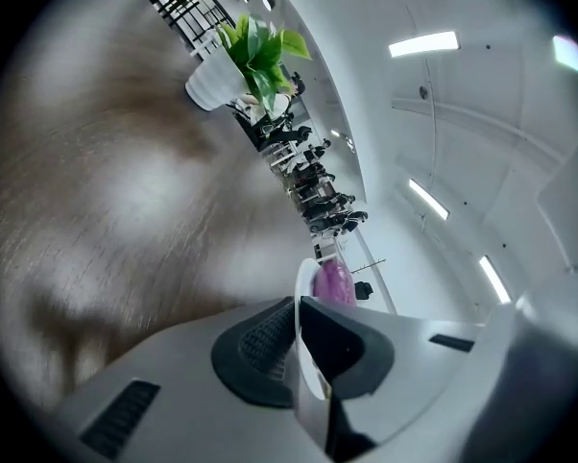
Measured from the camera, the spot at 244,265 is 0.2 metres away.
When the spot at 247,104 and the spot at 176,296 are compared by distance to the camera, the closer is the spot at 176,296.
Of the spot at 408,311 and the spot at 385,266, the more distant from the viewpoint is the spot at 385,266.
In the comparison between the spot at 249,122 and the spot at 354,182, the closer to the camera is the spot at 249,122.
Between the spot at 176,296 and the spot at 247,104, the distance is 1.9 metres.
